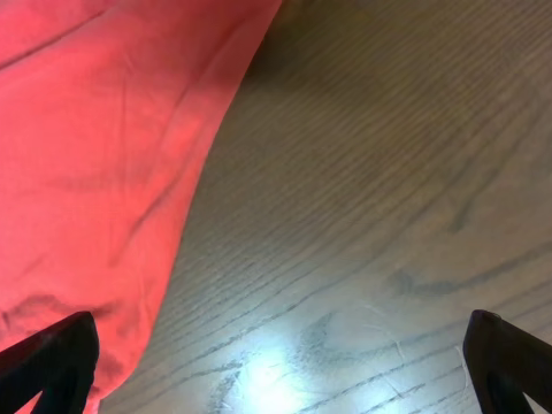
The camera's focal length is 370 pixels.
Prompt: How should I move, left or right, to get my gripper in line with the red cloth seen at [73, 90]? Reply in plain English.
Response: Confirmed: left.

Prompt: From the camera, how far is the red cloth seen at [73, 90]? Report lengths in inches. Round it. Reply in plain English.
Response: 10in or so.

